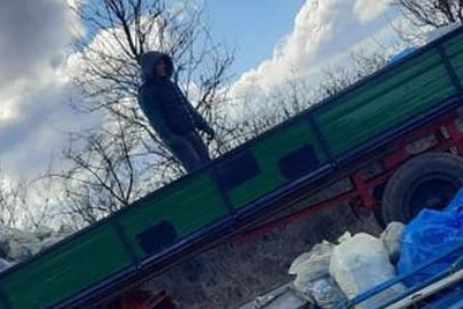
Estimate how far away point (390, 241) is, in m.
6.699
